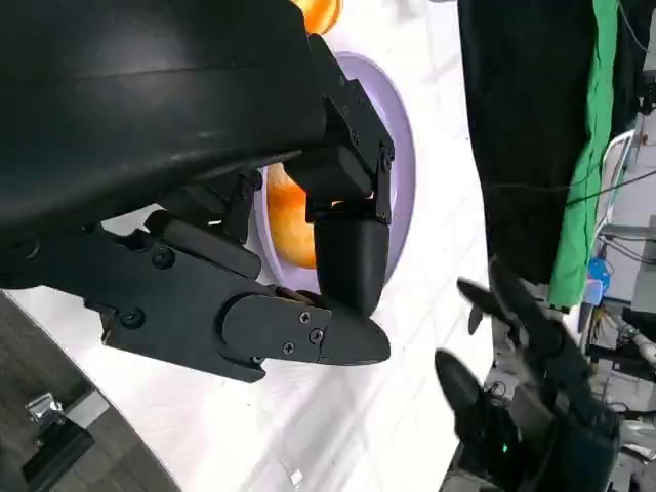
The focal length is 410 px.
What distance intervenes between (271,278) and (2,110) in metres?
0.239

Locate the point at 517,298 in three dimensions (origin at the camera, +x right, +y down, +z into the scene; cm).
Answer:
(11.3, 3.2, 24.9)

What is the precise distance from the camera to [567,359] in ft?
0.737

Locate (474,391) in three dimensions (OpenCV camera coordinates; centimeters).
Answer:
(9.1, 9.3, 25.9)

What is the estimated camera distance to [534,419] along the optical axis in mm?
235

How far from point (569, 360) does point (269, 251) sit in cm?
18.6

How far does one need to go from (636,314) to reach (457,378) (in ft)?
4.375

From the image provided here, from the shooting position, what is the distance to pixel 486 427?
0.836 ft

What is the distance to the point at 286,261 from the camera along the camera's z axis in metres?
0.280

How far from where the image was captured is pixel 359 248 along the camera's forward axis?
5.25 inches

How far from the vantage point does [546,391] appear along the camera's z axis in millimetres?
229

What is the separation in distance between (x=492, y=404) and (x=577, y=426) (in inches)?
2.30

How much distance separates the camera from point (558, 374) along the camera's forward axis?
0.224 metres

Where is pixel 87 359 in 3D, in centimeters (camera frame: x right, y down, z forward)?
(-12.1, 5.5, 19.7)

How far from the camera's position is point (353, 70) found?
300 mm

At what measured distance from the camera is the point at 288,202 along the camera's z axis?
258 mm
